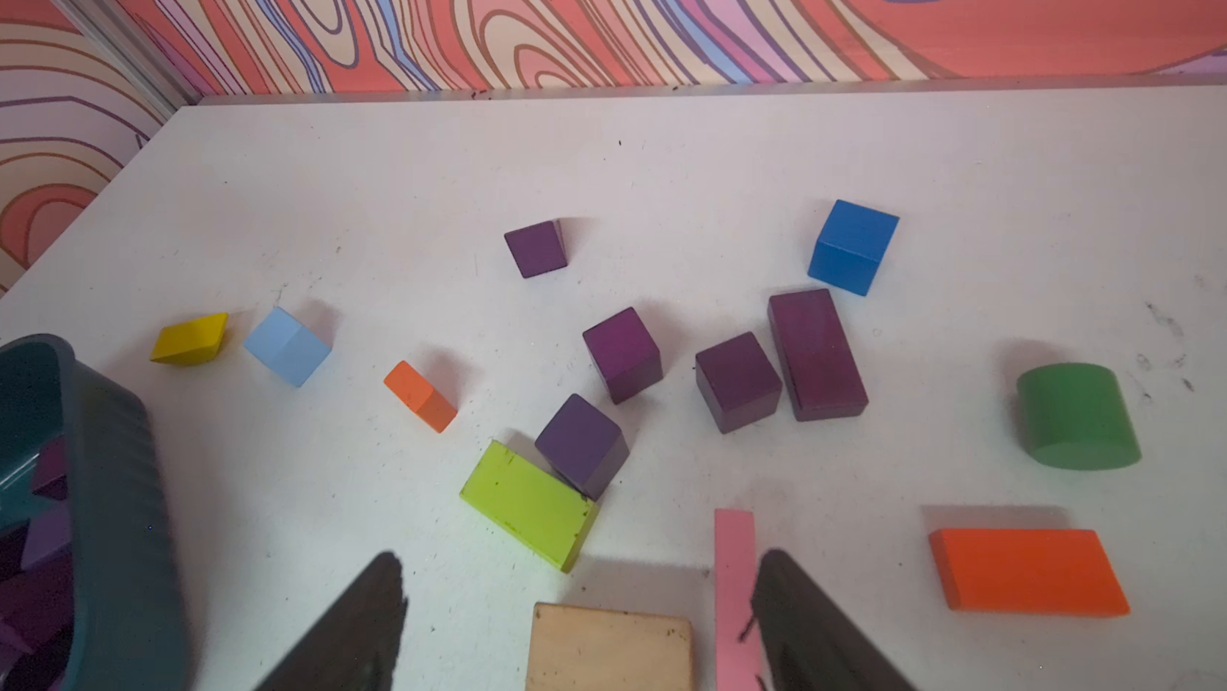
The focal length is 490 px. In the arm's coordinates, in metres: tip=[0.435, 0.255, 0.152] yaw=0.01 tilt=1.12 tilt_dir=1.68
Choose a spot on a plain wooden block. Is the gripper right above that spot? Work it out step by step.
Plain wooden block: pixel (613, 664)
Spot straight below the gripper: (640, 637)
Offset right in the image ≈ -0.010 m
Offset up in the image ≈ -0.007 m
Image right, in the arm's axes = (cos(yaw), sin(yaw)) = (cos(0.01), sin(0.01)) = (1.000, 0.010)
Image up, in the arm's axes = (-sin(yaw), cos(yaw)) = (-0.010, 1.000)
Move = offset right · image right + offset up · image up = -0.010 · (1.000, 0.010) + (-0.007) · (-0.010, 1.000) = (-0.010, -0.007) m
Goal = tip + move = (0.435, 0.255) + (-0.010, -0.007) = (0.425, 0.248) m
Distance to move = √((-0.010)² + (-0.007)²) = 0.012 m
Lined up (within 0.02 m)? 0.012 < 0.02, so yes
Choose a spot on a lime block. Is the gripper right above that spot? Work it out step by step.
Lime block: pixel (529, 503)
Spot straight below the gripper: (640, 637)
Offset right in the image ≈ -0.049 m
Offset up in the image ≈ 0.051 m
Image right, in the arm's axes = (cos(yaw), sin(yaw)) = (cos(0.01), sin(0.01)) = (1.000, 0.010)
Image up, in the arm's axes = (-sin(yaw), cos(yaw)) = (-0.010, 1.000)
Move = offset right · image right + offset up · image up = -0.049 · (1.000, 0.010) + 0.051 · (-0.010, 1.000) = (-0.050, 0.051) m
Goal = tip + move = (0.435, 0.255) + (-0.050, 0.051) = (0.385, 0.306) m
Distance to move = √((-0.050)² + 0.051²) = 0.071 m
Lined up (within 0.02 m)? 0.071 ≥ 0.02, so no
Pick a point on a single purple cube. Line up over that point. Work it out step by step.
Single purple cube: pixel (621, 356)
Spot straight below the gripper: (640, 637)
Offset right in the image ≈ -0.002 m
Offset up in the image ≈ 0.111 m
Image right, in the arm's axes = (cos(yaw), sin(yaw)) = (cos(0.01), sin(0.01)) = (1.000, 0.010)
Image up, in the arm's axes = (-sin(yaw), cos(yaw)) = (-0.010, 1.000)
Move = offset right · image right + offset up · image up = -0.002 · (1.000, 0.010) + 0.111 · (-0.010, 1.000) = (-0.003, 0.111) m
Goal = tip + move = (0.435, 0.255) + (-0.003, 0.111) = (0.432, 0.366) m
Distance to move = √((-0.003)² + 0.111²) = 0.111 m
Lined up before moving (within 0.02 m)? 0.111 ≥ 0.02, so no
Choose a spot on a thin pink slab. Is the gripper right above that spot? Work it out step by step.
Thin pink slab: pixel (734, 606)
Spot straight below the gripper: (640, 637)
Offset right in the image ≈ 0.035 m
Offset up in the image ≈ 0.009 m
Image right, in the arm's axes = (cos(yaw), sin(yaw)) = (cos(0.01), sin(0.01)) = (1.000, 0.010)
Image up, in the arm's axes = (-sin(yaw), cos(yaw)) = (-0.010, 1.000)
Move = offset right · image right + offset up · image up = 0.035 · (1.000, 0.010) + 0.009 · (-0.010, 1.000) = (0.035, 0.009) m
Goal = tip + move = (0.435, 0.255) + (0.035, 0.009) = (0.470, 0.264) m
Distance to move = √(0.035² + 0.009²) = 0.036 m
Lined up (within 0.02 m)? 0.036 ≥ 0.02, so no
